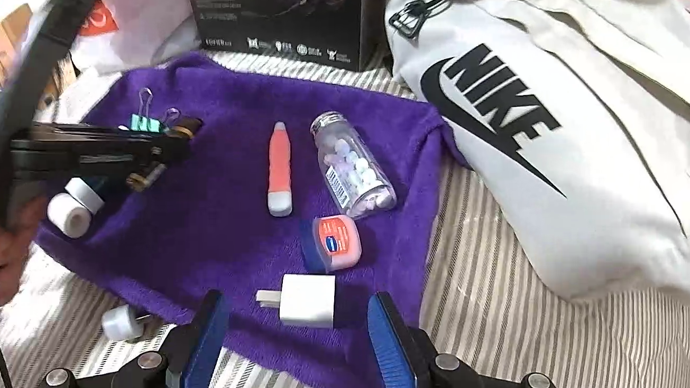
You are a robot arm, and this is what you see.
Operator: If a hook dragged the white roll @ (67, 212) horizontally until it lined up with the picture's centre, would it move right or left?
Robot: Right.
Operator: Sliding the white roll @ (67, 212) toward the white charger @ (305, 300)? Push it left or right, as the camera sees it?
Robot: Right.
